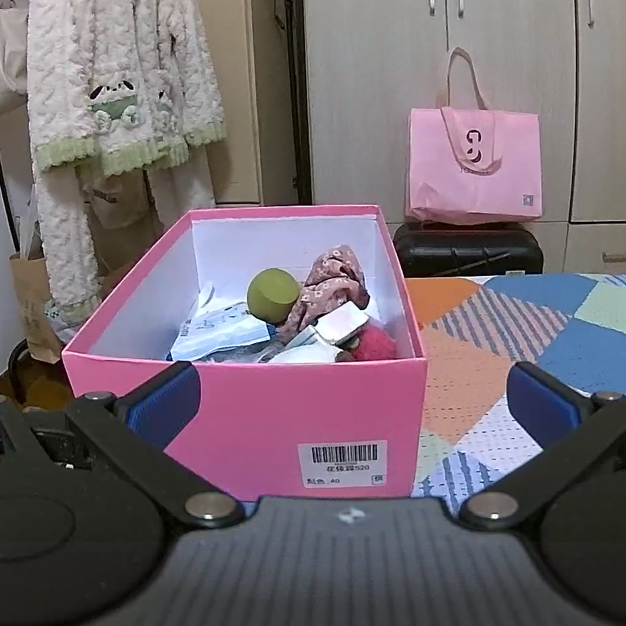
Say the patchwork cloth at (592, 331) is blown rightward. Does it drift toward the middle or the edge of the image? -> the edge
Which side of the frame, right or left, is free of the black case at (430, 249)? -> left
